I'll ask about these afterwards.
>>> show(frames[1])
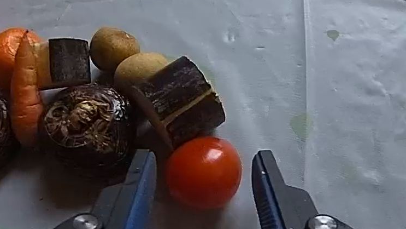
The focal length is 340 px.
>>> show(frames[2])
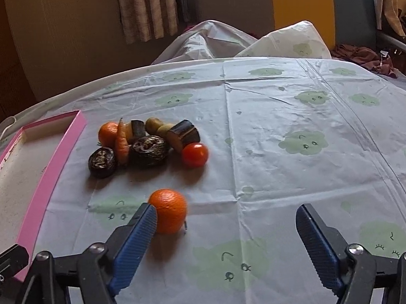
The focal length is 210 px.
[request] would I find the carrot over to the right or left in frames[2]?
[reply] left
